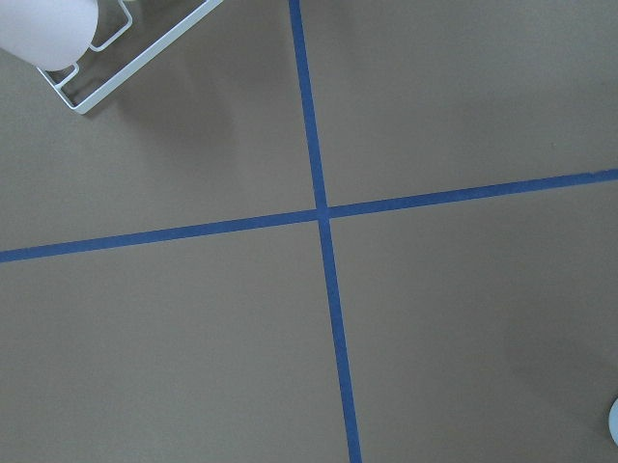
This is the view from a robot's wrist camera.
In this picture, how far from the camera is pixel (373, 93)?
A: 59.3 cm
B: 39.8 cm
B
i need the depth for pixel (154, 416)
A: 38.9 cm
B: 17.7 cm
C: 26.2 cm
A
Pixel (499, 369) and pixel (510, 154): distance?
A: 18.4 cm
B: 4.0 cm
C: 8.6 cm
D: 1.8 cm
A
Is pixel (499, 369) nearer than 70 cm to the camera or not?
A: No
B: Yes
B
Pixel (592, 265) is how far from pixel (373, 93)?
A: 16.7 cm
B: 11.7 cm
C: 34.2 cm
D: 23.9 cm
D
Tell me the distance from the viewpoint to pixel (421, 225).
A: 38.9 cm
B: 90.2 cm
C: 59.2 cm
A
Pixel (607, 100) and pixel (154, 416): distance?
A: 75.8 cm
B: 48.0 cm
B
